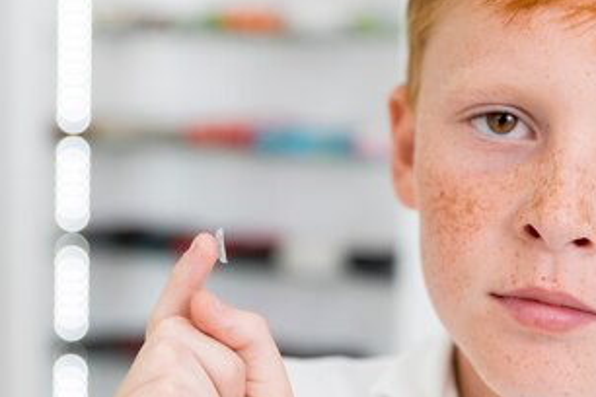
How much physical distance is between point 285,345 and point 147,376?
2312 millimetres

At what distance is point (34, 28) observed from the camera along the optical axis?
3.28m

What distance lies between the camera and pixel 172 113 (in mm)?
3424

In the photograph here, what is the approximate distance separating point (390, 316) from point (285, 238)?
28 cm

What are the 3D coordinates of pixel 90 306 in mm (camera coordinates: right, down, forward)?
(-479, 250, 3460)

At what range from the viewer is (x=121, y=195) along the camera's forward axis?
3482 mm

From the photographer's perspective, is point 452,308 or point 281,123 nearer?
point 452,308

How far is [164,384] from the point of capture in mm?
953

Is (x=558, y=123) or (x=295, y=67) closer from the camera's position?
(x=558, y=123)

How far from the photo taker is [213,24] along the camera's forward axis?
320 centimetres

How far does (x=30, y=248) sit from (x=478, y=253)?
7.69 feet

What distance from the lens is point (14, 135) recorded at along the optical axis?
10.8 feet

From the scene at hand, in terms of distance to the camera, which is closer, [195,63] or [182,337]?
[182,337]

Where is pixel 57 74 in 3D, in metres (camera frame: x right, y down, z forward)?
(-0.53, -0.27, 3.32)

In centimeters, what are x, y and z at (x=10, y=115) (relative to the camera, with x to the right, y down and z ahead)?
(-63, -18, 330)

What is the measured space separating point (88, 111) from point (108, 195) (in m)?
0.23

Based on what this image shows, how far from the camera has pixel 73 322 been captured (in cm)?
338

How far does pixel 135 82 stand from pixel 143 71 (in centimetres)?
3

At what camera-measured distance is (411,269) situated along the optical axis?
2777 mm

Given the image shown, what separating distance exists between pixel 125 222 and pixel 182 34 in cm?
46

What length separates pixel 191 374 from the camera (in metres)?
0.96
